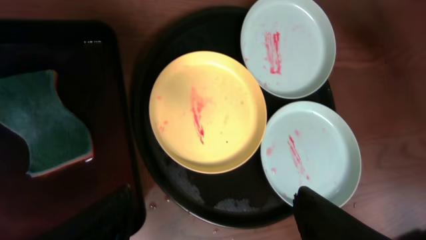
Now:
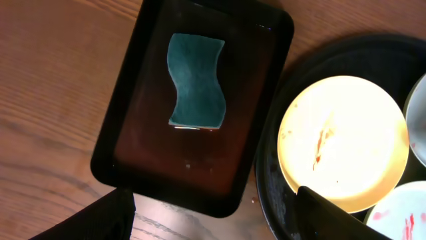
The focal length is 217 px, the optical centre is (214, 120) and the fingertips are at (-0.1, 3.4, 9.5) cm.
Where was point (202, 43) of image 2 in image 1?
[26, 80]
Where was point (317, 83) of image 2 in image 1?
[164, 69]
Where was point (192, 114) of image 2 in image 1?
[51, 154]
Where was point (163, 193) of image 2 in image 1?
out of view
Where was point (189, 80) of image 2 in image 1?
[31, 123]
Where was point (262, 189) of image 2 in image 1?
[167, 185]
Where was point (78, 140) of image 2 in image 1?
out of view
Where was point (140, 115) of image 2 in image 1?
out of view
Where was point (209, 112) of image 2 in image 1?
[71, 143]
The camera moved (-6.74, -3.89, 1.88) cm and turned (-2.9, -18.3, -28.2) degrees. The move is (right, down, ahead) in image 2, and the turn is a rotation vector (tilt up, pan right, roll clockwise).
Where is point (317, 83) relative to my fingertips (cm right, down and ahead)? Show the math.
In image 1: (164, 69)
Lens distortion: small
With the camera's turn undone = (164, 69) rotated by (2.9, 18.3, 28.2) degrees = (264, 57)
Parallax in x = 264 - 317 = -53 px
Pixels from centre = 264 - 214 = 50 px
Depth = (focal length * move right - pixels from centre * move ahead) / parallax = (217 * (-6.74) - 50 * 1.88) / (-53) = (-1462.58 - 94) / (-53) = -1556.58 / (-53) = 29.4 cm
Right of the camera ≈ 14.1 cm
Down from the camera ≈ -5.1 cm
From the fingertips = (right, down, depth) - fingertips = (14.1, -5.1, 29.4) - (-0.1, 3.4, 9.5) = (14.2, -8.5, 19.9) cm
Between the fingers? no
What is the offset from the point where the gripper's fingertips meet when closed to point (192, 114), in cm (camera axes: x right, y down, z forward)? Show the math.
In image 1: (51, 154)
Lens distortion: small
With the camera's turn undone = (51, 154) rotated by (2.9, 18.3, 28.2) degrees = (144, 86)
Parallax in x = 144 - 192 = -48 px
Pixels from centre = 144 - 214 = -70 px
Depth = (focal length * move right - pixels from centre * move ahead) / parallax = (217 * (-6.74) - (-70) * 1.88) / (-48) = (-1462.58 - (-131.6)) / (-48) = -1330.98 / (-48) = 27.7 cm
Right of the camera = (x - centre x) * depth / focal length = (192 - 214) * 27.7 / 217 = -2.8 cm
Down from the camera = (y - centre y) * depth / focal length = (114 - 120) * 27.7 / 217 = -0.8 cm
From the fingertips = (right, down, depth) - fingertips = (-2.8, -0.8, 27.7) - (-0.1, 3.4, 9.5) = (-2.7, -4.2, 18.2) cm
Between the fingers? no
